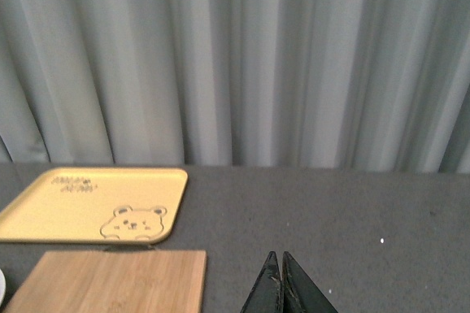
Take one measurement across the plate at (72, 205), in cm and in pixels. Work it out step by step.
Real size ≈ 31.1 cm
Opposite edges: (10, 204), (178, 207)
Size in pixels = √((178 - 10)² + (207 - 204)²) = 168 px
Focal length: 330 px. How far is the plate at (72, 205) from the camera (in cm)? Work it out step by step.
Distance = focal length · real size / size in pixels = 330 · 31.1 / 168 = 61.1 cm
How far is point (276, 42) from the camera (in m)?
0.605
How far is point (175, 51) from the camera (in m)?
0.639
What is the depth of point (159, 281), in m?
0.426
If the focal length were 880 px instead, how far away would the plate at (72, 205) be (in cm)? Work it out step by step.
Distance = focal length · real size / size in pixels = 880 · 31.1 / 168 = 162.9 cm
